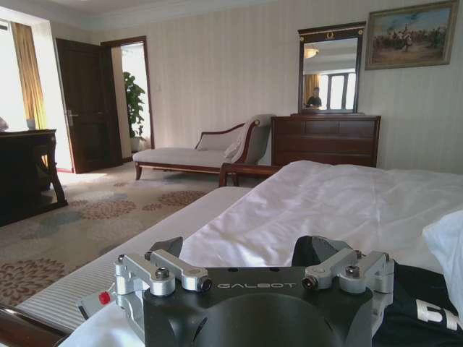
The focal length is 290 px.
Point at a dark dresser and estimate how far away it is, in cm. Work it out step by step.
Pixel: (330, 139)
Edges: (272, 138), (377, 140)
Size in pixels = √((377 - 272)² + (140 - 138)²) = 105 px
Real size ≈ 111.1 cm
Distance = focal length × real size / size in pixels = 290 × 111.1 / 105 = 306.8 cm
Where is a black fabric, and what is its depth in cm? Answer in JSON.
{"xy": [401, 330], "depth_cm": 41.0}
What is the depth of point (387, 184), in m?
1.255
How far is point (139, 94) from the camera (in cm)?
493.7
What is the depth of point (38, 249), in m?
2.026
